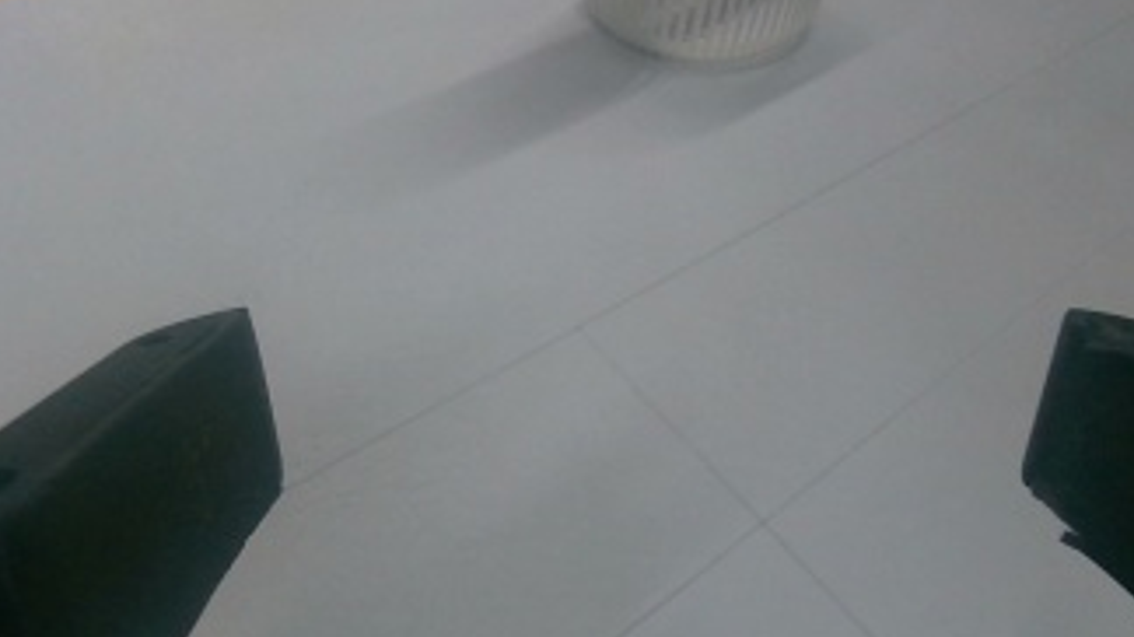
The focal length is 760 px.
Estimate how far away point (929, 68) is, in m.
0.381
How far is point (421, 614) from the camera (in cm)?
20.7
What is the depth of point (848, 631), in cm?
21.7
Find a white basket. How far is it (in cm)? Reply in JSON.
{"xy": [691, 22], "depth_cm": 34.3}
